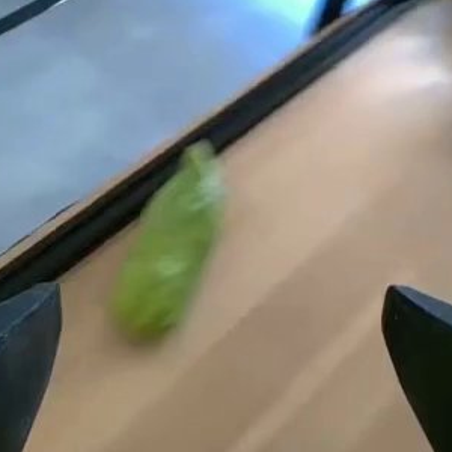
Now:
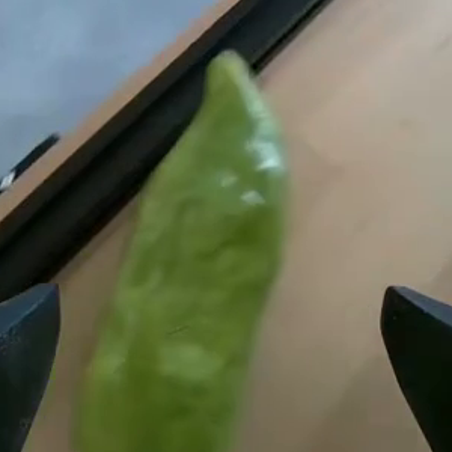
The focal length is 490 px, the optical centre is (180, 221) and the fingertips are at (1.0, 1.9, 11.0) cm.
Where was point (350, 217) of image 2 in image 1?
[257, 234]
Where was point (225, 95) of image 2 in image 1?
[192, 164]
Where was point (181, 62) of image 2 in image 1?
[171, 149]
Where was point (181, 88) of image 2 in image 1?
[170, 162]
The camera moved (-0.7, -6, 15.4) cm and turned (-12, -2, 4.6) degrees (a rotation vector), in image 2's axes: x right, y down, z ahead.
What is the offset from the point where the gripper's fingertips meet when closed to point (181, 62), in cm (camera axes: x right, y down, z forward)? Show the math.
Match in image 1: (171, 149)
Lens distortion: too large to triangulate
Depth by eye: about 17.8 cm
Right of the camera = (x - centre x) * depth / focal length = (181 - 180) * 17.8 / 490 = 0.0 cm
Down from the camera = (y - centre y) * depth / focal length = (62 - 221) * 17.8 / 490 = -5.8 cm
From the fingertips = (right, down, depth) - fingertips = (0.0, -5.8, 17.8) - (1.0, 1.9, 11.0) = (-1.0, -7.7, 6.8) cm
Would the fingertips close on that exact spot? no
